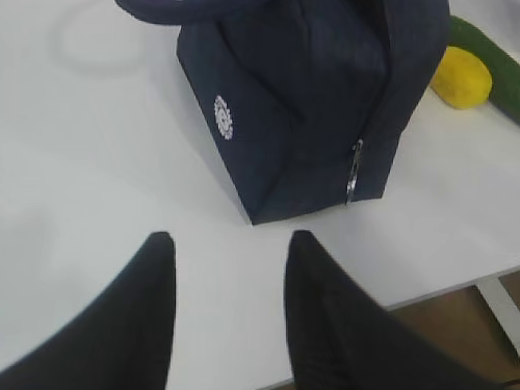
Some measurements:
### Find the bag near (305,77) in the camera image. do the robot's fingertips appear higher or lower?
Lower

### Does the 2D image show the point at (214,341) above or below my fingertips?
Below

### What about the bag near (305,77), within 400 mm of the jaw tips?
Yes

